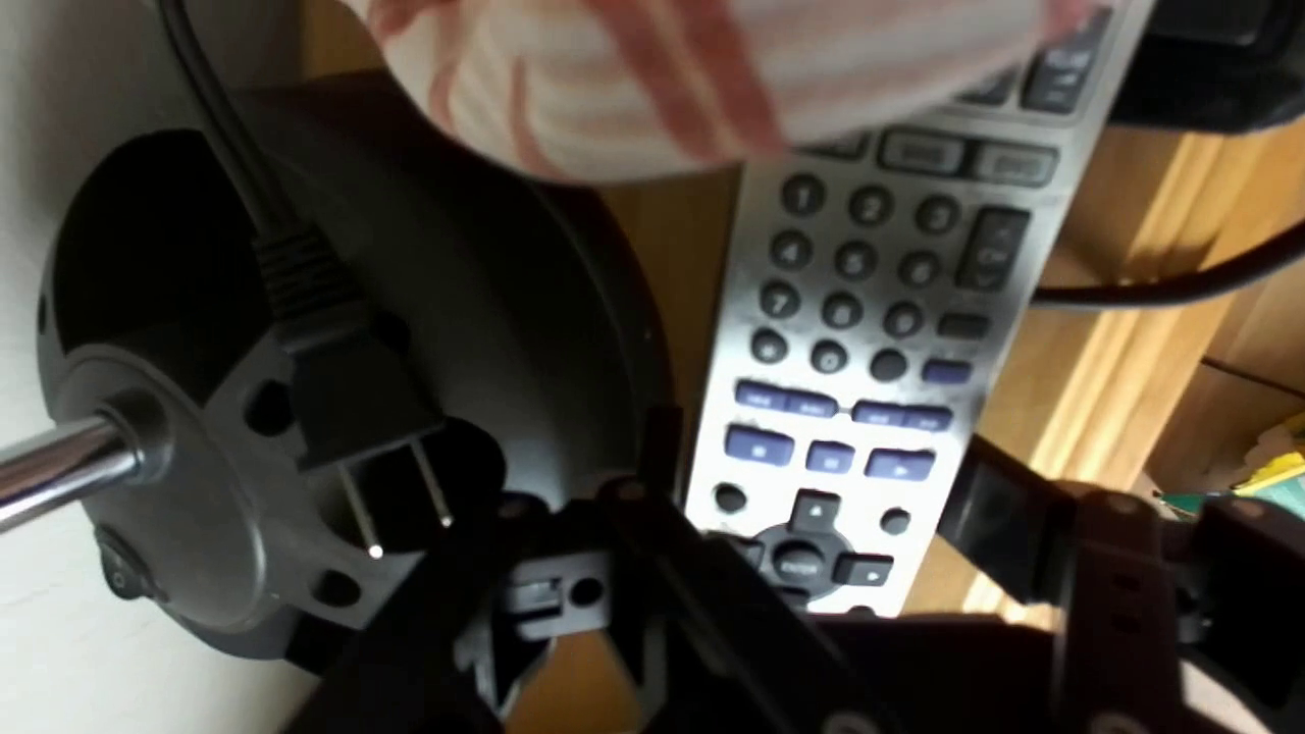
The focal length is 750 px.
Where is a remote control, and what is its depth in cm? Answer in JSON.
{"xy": [899, 222], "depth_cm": 11.5}
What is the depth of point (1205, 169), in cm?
14.3
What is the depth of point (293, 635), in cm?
18.8
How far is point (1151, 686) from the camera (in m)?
0.074
